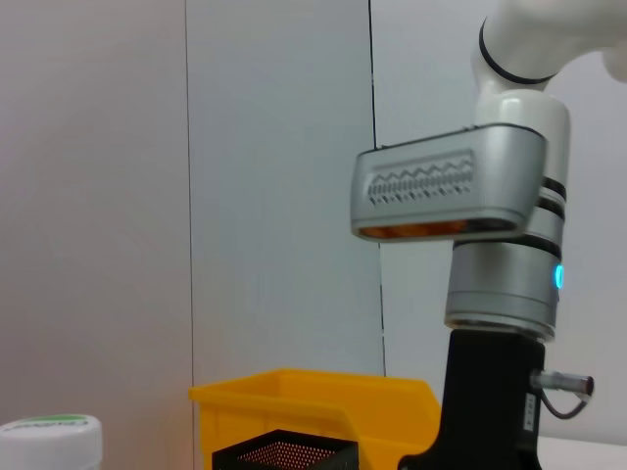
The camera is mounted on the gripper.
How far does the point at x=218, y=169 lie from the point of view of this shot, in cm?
72.1 centimetres
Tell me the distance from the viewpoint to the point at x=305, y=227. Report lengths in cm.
84.4 centimetres
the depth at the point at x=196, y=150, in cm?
69.5 centimetres
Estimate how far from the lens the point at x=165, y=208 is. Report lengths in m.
0.651 metres
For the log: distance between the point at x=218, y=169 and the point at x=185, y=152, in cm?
5.4 centimetres
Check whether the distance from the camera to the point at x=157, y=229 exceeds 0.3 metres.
yes
